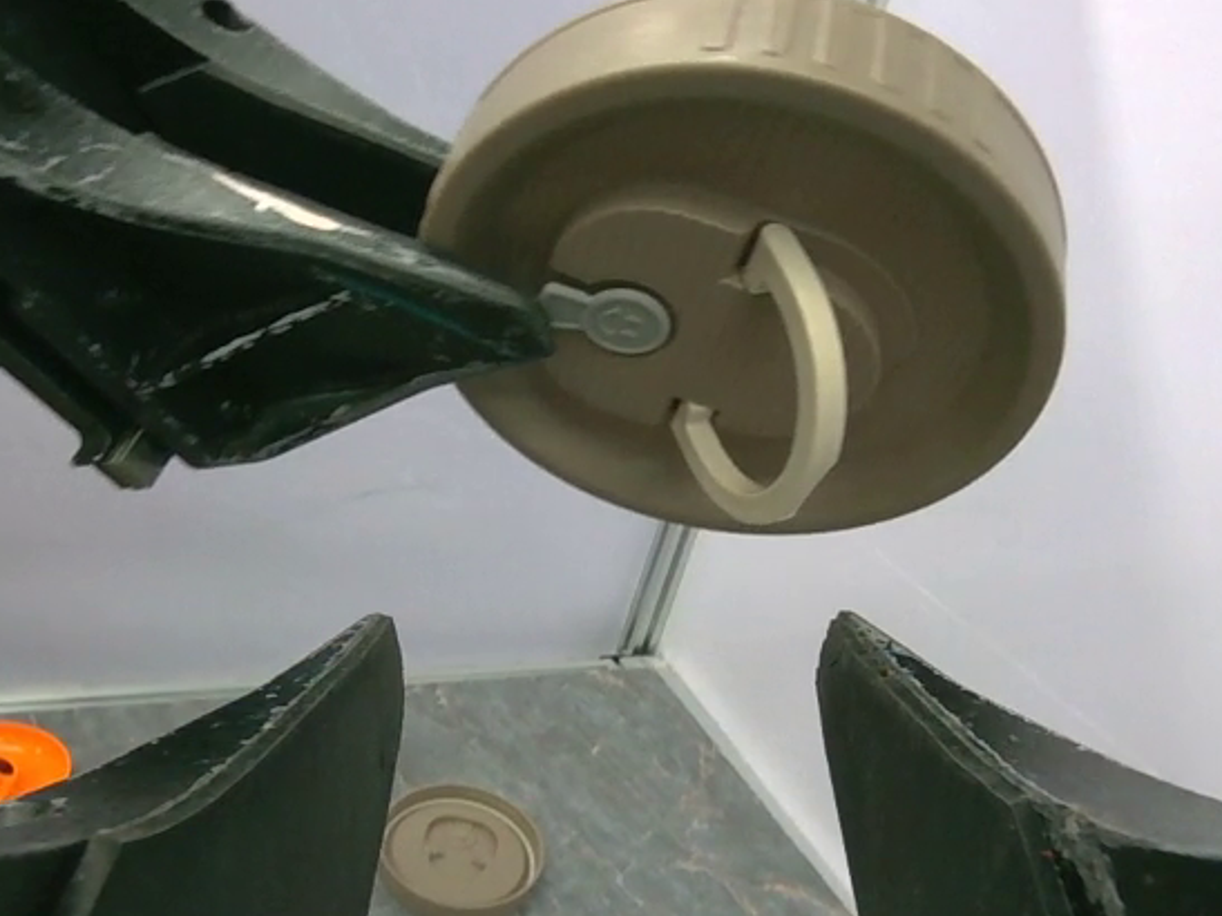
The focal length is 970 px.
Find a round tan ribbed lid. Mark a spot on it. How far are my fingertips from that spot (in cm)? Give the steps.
Where the fingertips would meet: pixel (610, 630), depth: about 15.0 cm
Round tan ribbed lid: pixel (720, 115), depth: about 13.9 cm
Ahead = object depth - fingertip depth = 13.9 - 15.0 = -1.1 cm
Right of the fingertips: about 1.6 cm
Down from the fingertips: about -7.6 cm
Total distance = sqrt(ahead^2 + right^2 + down^2) = sqrt((-1.1)^2 + 1.6^2 + (-7.6)^2) = 7.8 cm
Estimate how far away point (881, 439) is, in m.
0.180
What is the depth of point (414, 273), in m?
0.163
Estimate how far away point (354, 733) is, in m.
0.118
